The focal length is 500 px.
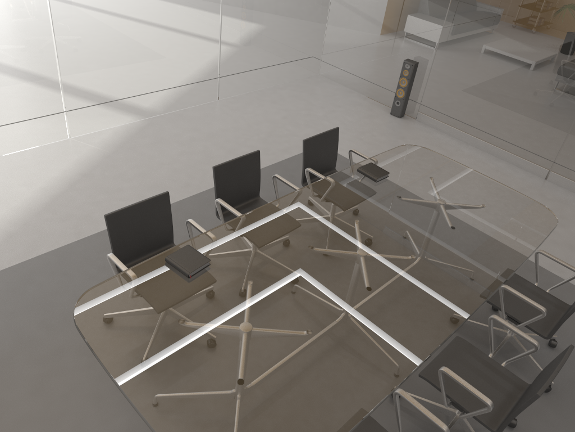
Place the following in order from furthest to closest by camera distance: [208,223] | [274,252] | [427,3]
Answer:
[427,3]
[208,223]
[274,252]

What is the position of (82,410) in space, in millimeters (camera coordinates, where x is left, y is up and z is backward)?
(1105, -1048, -2689)

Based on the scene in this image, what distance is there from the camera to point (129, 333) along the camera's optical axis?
2.25 meters

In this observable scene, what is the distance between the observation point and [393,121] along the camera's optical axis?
625 centimetres

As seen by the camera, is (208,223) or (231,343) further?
(208,223)

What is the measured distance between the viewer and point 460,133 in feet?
19.7

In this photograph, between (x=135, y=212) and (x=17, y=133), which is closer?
(x=135, y=212)

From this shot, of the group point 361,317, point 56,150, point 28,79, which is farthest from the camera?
point 56,150

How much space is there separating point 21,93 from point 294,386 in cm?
380

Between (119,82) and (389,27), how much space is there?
334cm

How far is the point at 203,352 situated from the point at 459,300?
1.39 metres

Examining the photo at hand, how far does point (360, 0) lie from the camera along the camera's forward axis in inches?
250

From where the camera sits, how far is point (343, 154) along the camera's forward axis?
5.40 metres

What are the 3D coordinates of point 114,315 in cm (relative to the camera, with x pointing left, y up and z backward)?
(81, -46, -232)

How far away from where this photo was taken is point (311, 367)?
222cm

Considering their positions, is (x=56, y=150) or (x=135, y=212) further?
(x=56, y=150)

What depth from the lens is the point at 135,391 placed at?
2.02 m

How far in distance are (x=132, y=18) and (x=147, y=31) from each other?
0.70 feet

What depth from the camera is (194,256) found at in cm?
267

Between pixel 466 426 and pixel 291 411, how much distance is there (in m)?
1.27

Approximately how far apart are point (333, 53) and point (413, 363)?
18.1 ft

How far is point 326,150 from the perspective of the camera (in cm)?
405

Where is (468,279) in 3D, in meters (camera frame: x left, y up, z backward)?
(-1.03, -0.36, -2.83)
